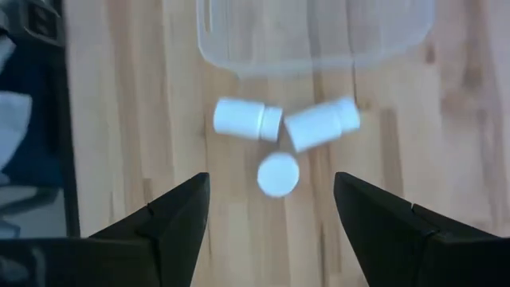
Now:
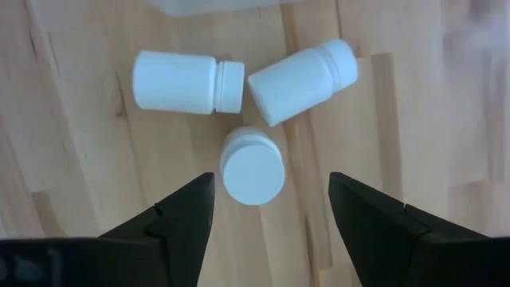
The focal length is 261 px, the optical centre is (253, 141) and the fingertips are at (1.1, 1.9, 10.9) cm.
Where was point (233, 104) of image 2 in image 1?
[272, 134]
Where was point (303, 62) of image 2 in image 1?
[320, 111]
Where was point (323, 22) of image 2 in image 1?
[342, 85]
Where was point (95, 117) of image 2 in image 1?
[187, 135]
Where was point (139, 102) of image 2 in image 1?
[215, 128]
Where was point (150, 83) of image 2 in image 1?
[223, 117]
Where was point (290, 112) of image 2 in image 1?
[309, 143]
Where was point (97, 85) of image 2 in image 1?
[192, 116]
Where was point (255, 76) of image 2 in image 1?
[289, 118]
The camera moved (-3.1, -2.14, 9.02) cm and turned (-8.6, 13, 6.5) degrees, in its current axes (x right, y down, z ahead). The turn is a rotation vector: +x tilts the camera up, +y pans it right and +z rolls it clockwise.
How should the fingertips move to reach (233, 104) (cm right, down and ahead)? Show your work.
In image 1: (272, 134)
Lens distortion: small
Corrected for the turn = (272, 134) rotated by (8.6, -13, -6.5) degrees = (209, 95)
Shift in x = 209 − 233 = -24 px
Pixels from centre = 209 − 253 = -44 px
Depth = (focal length × move right − pixels from centre × move ahead) ÷ shift = (261 × (-3.1) − (-44) × 9.02) ÷ (-24) = (-809.1 − (-396.88)) ÷ (-24) = -412.22 ÷ (-24) = 17.2 cm
Right of the camera = (x − centre x) × depth ÷ focal length = (233 − 253) × 17.2 ÷ 261 = -1.3 cm
Down from the camera = (y − centre y) × depth ÷ focal length = (104 − 141) × 17.2 ÷ 261 = -2.4 cm
Offset = (right, down, depth) − fingertips = (-1.3, -2.4, 17.2) − (1.1, 1.9, 10.9) = (-2.4, -4.3, 6.3) cm
Between the fingers? no
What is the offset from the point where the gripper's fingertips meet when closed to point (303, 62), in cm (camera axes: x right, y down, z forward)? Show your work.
In image 1: (320, 111)
Lens distortion: small
Corrected for the turn = (320, 111) rotated by (8.6, -13, -6.5) degrees = (254, 68)
Shift in x = 254 − 303 = -49 px
Pixels from centre = 254 − 253 = 1 px
Depth = (focal length × move right − pixels from centre × move ahead) ÷ shift = (261 × (-3.1) − 1 × 9.02) ÷ (-49) = (-809.1 − 9.02) ÷ (-49) = -818.12 ÷ (-49) = 16.7 cm
Right of the camera = (x − centre x) × depth ÷ focal length = (303 − 253) × 16.7 ÷ 261 = 3.2 cm
Down from the camera = (y − centre y) × depth ÷ focal length = (62 − 141) × 16.7 ÷ 261 = -5.1 cm
Offset = (right, down, depth) − fingertips = (3.2, -5.1, 16.7) − (1.1, 1.9, 10.9) = (2.1, -7.0, 5.8) cm
Between the fingers? no
